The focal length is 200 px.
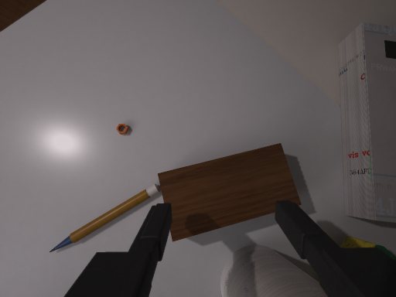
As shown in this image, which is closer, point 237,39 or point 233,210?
point 233,210

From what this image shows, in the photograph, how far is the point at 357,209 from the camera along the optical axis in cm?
18.5

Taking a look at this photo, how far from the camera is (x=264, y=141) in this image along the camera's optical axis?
21.0 cm

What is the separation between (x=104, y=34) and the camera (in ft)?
0.728

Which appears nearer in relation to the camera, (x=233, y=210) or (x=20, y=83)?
(x=233, y=210)

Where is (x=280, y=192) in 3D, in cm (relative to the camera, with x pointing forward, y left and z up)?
(16.9, -7.0, -3.8)

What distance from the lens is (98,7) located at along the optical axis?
228mm

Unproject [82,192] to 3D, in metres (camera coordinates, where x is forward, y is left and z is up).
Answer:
(0.189, 0.110, -0.041)

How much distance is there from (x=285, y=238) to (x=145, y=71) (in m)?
0.223

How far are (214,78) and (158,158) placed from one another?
10.7cm

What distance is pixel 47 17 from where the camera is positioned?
22.1cm

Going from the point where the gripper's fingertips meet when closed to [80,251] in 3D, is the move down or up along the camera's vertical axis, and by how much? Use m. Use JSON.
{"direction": "down", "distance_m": 0.051}

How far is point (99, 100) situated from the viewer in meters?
0.207

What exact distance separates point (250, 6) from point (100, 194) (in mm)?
273

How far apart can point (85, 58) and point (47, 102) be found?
2.41 inches

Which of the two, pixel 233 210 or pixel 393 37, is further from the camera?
pixel 393 37

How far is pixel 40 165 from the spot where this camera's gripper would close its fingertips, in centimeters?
18.0

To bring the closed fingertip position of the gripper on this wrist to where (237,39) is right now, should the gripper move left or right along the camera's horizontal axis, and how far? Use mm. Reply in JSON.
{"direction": "right", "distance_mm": 30}

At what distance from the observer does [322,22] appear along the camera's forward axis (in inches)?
9.62

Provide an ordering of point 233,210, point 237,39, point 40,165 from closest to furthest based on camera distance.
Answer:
point 233,210 → point 40,165 → point 237,39

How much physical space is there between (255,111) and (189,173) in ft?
0.342

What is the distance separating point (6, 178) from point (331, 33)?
38.5cm

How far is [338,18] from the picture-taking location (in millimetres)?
247

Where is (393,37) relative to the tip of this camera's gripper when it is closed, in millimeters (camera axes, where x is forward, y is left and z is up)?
(72, -185, 156)

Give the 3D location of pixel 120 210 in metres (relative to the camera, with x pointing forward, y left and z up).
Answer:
(0.179, 0.070, -0.056)

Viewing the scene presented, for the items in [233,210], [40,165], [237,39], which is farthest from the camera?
[237,39]

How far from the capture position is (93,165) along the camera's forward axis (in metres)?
0.194
